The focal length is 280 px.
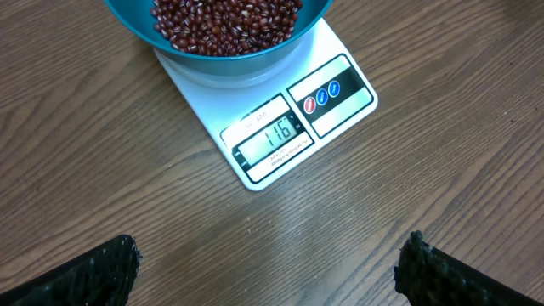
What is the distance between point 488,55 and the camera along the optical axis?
0.297 m

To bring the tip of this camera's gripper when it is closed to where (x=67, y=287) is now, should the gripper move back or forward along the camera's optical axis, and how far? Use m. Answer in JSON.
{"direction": "back", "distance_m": 0.032}

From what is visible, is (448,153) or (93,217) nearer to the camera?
(93,217)

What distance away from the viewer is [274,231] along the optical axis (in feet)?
0.828

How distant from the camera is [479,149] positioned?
28.0 centimetres

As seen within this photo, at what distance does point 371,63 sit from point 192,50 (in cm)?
17.9

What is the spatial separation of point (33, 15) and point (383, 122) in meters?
0.363

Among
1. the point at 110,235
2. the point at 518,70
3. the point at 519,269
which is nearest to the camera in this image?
the point at 110,235

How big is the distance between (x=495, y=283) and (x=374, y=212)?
0.205 meters

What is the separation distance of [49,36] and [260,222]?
0.896ft

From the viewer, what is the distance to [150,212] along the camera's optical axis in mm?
247

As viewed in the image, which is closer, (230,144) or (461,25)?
(230,144)

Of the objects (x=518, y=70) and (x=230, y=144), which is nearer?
(x=230, y=144)

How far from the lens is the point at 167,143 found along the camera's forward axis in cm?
25.8

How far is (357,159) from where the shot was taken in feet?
0.881

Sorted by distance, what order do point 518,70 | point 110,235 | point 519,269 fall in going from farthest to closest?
point 518,70 > point 519,269 > point 110,235

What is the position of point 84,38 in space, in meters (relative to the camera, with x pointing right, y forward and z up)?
(-0.186, 0.269, 0.114)

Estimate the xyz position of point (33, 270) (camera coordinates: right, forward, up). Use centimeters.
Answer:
(-20.4, 23.2, -9.9)

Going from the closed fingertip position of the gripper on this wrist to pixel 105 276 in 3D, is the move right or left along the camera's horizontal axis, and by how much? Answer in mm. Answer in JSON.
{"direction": "left", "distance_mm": 47}

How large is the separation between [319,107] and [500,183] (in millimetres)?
202

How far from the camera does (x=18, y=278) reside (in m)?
0.231

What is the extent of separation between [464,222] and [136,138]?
325 mm

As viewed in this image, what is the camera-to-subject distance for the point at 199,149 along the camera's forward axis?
0.259m

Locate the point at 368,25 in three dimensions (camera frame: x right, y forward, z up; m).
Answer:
(0.101, 0.292, 0.136)

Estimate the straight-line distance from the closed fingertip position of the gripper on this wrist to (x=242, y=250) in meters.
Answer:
0.164

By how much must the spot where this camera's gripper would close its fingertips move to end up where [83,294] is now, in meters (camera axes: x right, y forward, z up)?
(-0.047, -0.026, -0.002)

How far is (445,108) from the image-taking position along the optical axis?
28.4 centimetres
